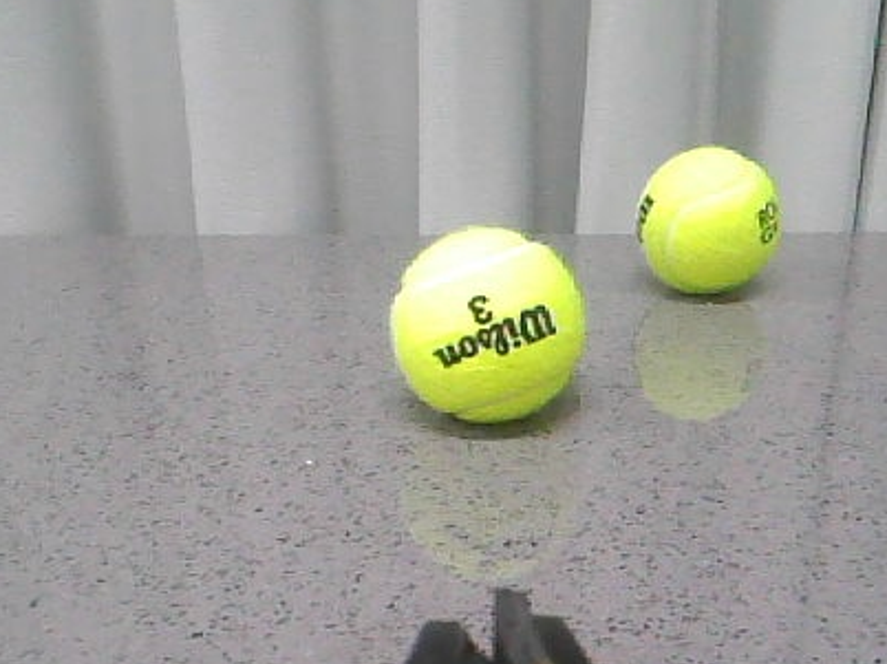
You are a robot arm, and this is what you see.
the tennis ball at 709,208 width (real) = 6.5cm
